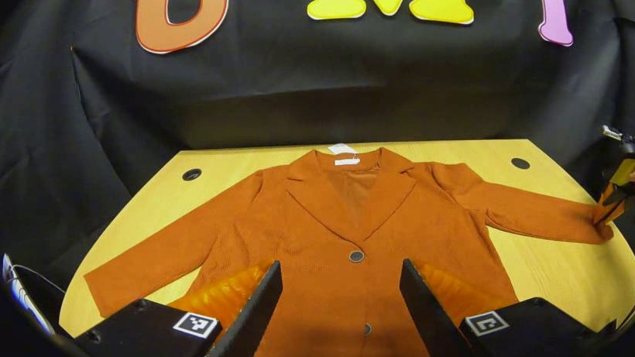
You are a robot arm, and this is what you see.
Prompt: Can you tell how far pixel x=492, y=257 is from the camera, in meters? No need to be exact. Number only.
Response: 0.27

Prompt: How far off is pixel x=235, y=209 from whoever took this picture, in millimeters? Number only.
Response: 438

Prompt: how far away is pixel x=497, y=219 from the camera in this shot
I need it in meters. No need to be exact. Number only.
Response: 0.32

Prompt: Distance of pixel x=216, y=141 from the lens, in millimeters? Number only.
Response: 628

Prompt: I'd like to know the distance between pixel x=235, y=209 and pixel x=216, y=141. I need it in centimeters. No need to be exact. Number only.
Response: 29

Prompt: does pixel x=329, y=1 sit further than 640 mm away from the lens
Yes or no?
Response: no

